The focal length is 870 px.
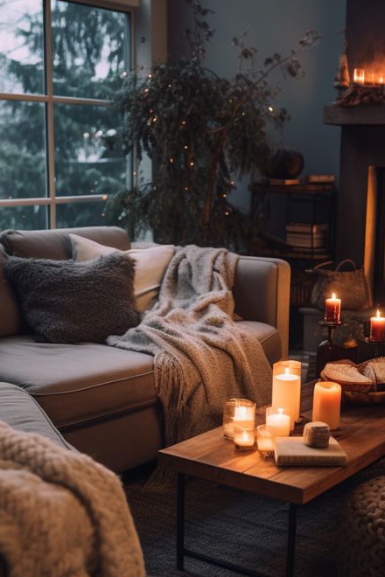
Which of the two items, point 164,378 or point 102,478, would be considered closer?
point 102,478

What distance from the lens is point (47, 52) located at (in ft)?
15.1

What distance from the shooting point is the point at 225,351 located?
3.18m

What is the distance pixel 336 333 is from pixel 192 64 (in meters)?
2.10

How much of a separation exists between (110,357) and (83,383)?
0.83 ft

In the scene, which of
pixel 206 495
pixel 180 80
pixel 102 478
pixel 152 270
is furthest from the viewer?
pixel 180 80

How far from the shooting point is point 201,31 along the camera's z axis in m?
5.00

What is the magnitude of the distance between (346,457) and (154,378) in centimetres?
95

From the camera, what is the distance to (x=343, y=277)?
14.1 feet

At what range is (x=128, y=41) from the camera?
5.15 m

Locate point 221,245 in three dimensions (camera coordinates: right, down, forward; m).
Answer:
(0.16, -0.23, 4.63)

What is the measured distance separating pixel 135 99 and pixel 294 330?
5.00 ft

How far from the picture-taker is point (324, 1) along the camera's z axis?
4640 millimetres

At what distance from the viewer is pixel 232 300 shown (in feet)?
11.7

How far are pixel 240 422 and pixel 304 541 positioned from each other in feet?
1.51

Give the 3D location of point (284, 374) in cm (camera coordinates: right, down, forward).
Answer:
(27, 25, 254)

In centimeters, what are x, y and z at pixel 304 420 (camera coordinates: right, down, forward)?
(33, 39, 254)

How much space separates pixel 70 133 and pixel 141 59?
729 millimetres

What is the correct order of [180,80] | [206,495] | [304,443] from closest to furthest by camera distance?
[304,443], [206,495], [180,80]

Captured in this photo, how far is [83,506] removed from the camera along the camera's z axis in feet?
5.47

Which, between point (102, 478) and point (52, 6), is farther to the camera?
point (52, 6)

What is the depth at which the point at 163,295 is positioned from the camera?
360 centimetres
